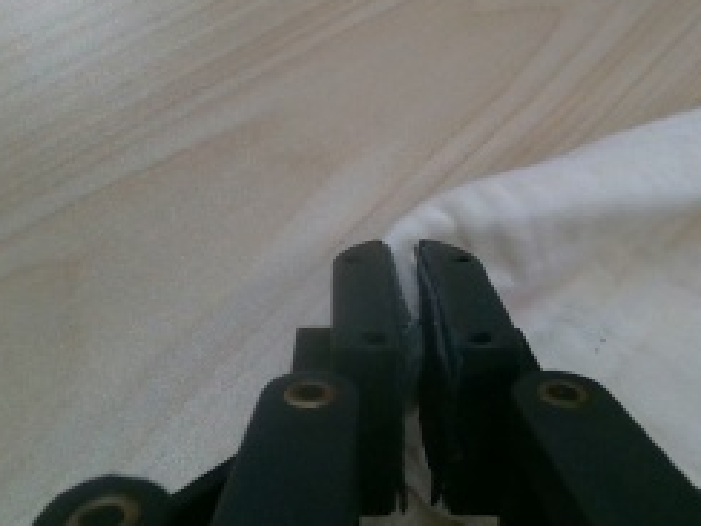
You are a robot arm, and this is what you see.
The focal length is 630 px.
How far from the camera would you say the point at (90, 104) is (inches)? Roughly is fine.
around 5 in

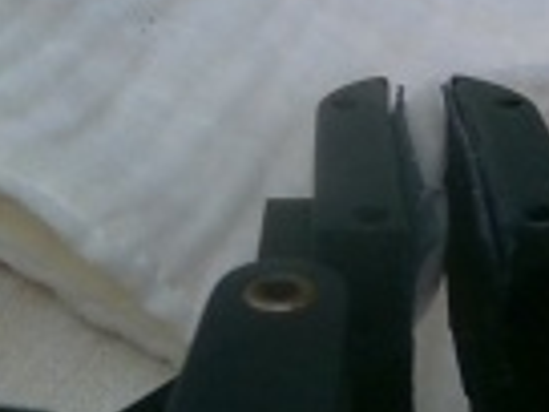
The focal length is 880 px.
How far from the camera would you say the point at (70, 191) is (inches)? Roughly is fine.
around 4 in

